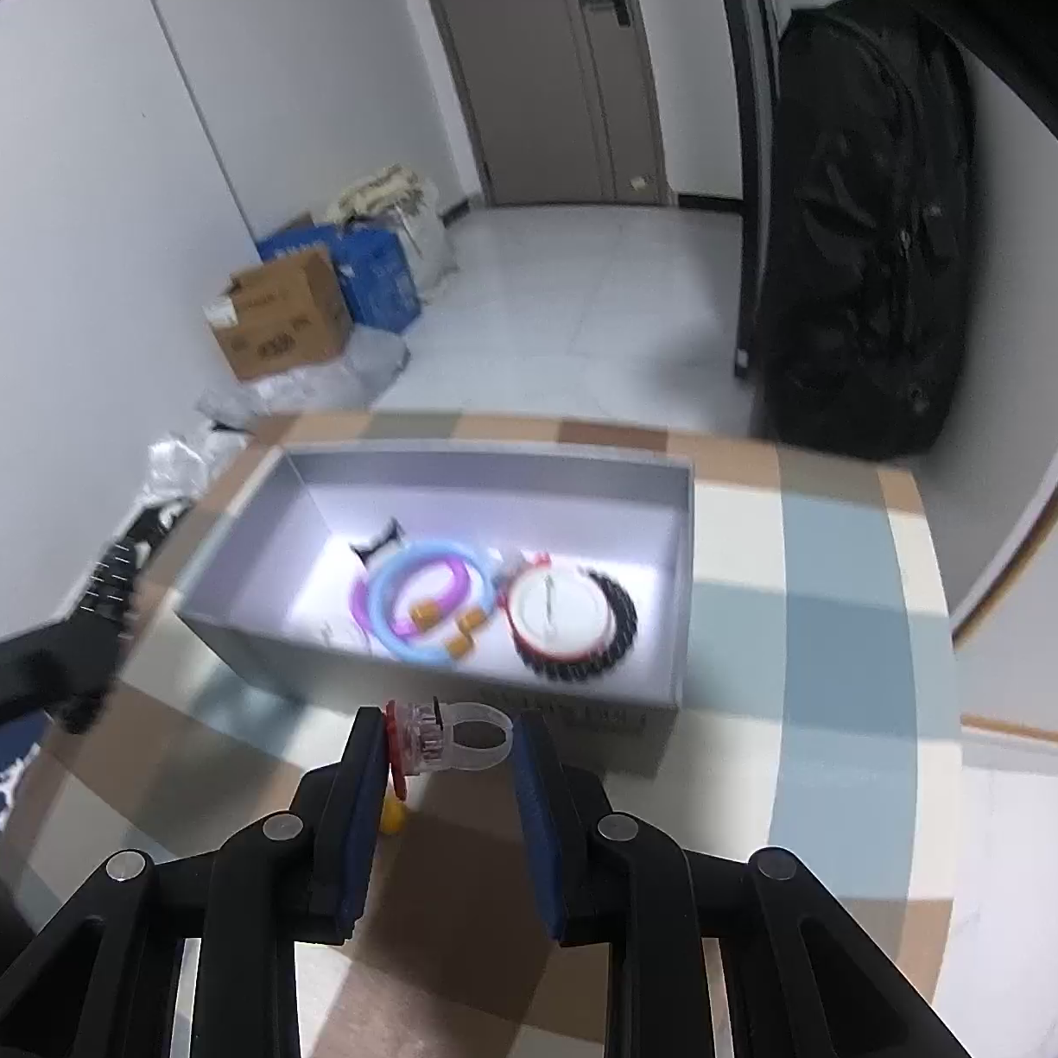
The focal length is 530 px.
- more distant: the box seen at [281, 313] or the white disc seen at [560, 613]: the box
- the white disc seen at [560, 613]_width: 41 millimetres
